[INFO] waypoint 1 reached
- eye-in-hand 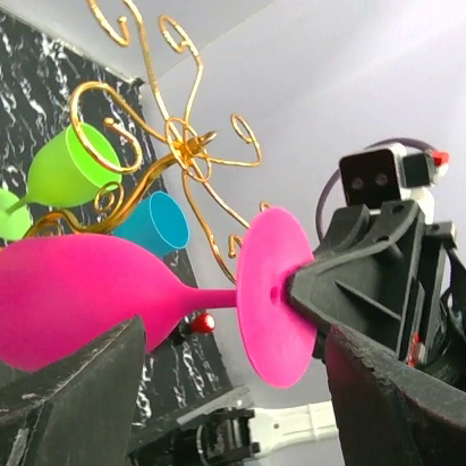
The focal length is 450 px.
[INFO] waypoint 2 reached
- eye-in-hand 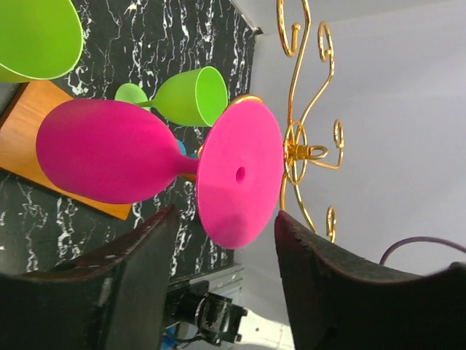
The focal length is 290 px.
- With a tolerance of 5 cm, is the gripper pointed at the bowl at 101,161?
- Nope
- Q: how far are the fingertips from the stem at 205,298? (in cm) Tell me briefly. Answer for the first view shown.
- Something like 5.2 cm.
